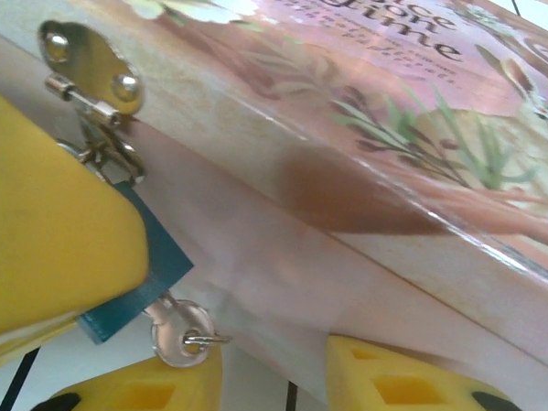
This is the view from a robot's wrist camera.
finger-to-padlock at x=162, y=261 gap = 40 millimeters.
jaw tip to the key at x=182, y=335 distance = 29 millimeters.
